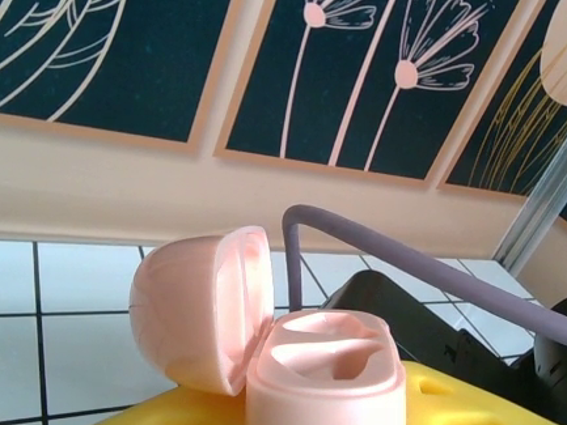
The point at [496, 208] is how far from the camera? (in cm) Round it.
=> 84 centimetres, roughly.
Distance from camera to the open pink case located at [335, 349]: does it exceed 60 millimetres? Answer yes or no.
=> yes
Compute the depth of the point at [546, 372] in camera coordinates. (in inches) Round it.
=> The point at [546, 372] sits about 7 inches away.
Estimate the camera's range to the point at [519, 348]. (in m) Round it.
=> The point at [519, 348] sits about 0.65 metres away.
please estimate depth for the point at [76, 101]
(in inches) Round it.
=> It's 19 inches away.
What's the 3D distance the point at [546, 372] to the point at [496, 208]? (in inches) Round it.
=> Best guess: 28 inches.
